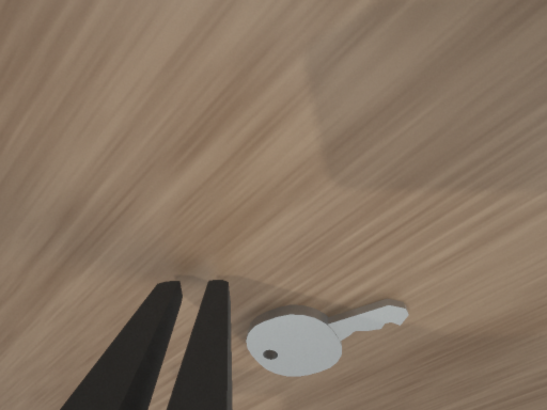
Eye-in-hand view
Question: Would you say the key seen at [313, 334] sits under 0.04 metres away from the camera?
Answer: no

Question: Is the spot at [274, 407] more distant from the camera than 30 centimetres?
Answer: no

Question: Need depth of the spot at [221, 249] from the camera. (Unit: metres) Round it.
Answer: 0.08 metres

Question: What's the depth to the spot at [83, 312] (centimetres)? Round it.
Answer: 10 centimetres

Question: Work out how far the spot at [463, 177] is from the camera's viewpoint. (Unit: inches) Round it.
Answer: 3 inches

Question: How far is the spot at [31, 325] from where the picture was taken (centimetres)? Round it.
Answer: 10 centimetres

